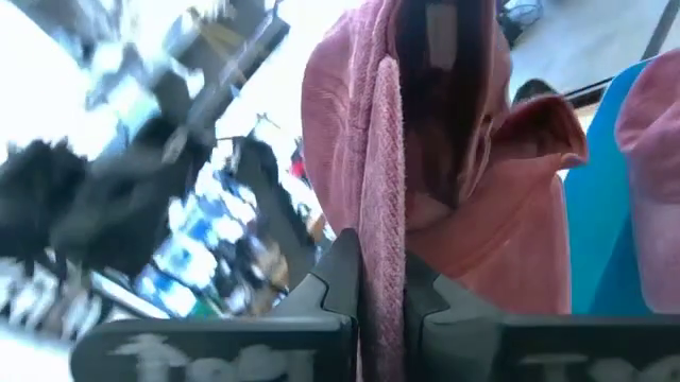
Is it the surface at (519, 249) or the surface at (369, 284) that's farther from the camera?
The surface at (519, 249).
In this image, which is closer: the surface at (410, 202) or the surface at (579, 290)?
The surface at (410, 202).
I'm checking: the surface at (67, 76) further than 500 centimeters from the camera?
No.
What depth does the camera see the surface at (414, 196) at?
15.4 centimeters.
